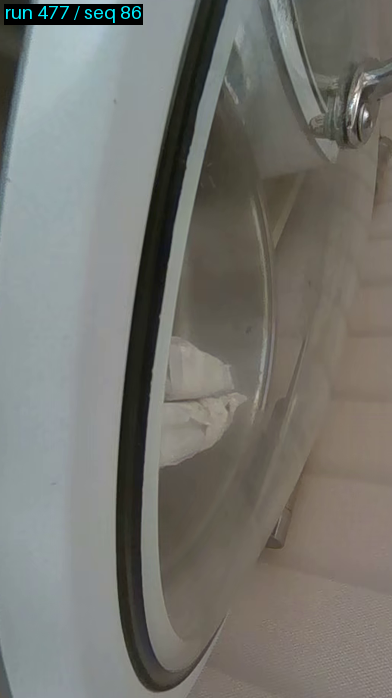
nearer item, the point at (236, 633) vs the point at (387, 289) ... the point at (236, 633)
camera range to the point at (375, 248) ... 56 centimetres
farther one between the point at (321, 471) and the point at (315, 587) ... the point at (321, 471)
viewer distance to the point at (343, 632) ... 31 centimetres
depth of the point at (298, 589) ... 34 centimetres
